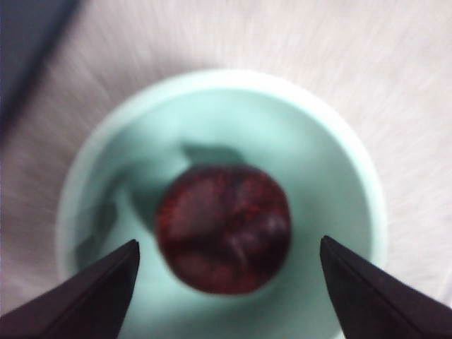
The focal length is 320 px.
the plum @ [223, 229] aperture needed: 5.3 cm
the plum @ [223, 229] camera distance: 11.6 cm
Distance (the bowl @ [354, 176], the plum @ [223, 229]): 5.8 cm
